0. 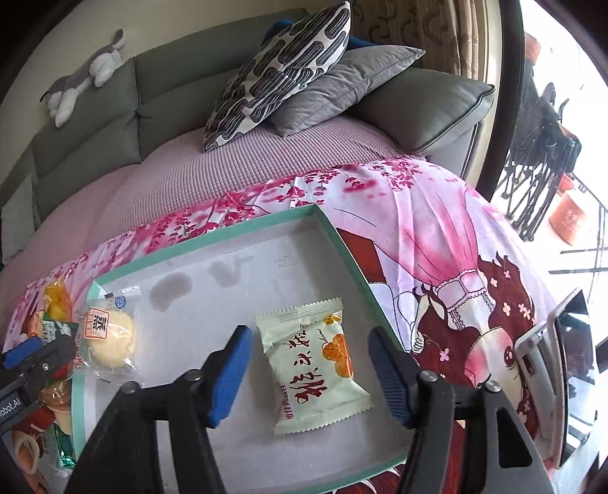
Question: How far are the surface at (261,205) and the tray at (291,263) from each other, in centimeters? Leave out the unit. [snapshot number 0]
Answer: 11.3

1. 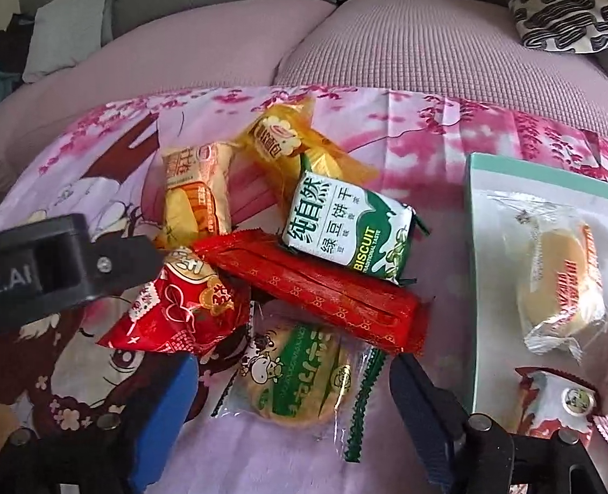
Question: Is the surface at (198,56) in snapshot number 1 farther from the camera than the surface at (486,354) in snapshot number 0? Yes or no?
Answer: Yes.

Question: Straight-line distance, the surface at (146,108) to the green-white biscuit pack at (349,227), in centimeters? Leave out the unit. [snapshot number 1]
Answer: 33.2

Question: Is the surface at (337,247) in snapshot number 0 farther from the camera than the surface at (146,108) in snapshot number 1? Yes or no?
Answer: No.

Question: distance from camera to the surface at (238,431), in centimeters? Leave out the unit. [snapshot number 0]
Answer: 13.2

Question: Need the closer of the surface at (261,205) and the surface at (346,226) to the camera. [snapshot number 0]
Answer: surface at (346,226)

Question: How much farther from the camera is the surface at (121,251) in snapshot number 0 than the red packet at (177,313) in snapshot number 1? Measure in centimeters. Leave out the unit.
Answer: 13.6

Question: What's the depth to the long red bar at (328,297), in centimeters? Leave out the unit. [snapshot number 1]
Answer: 14.7

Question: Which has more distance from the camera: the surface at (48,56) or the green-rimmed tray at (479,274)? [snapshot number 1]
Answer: surface at (48,56)

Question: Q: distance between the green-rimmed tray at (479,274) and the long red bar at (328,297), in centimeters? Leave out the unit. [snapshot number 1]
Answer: 7.8

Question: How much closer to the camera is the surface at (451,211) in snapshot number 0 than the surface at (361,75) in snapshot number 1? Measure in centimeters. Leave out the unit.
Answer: 9.2

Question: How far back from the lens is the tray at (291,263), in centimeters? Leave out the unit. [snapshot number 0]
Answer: 22.7

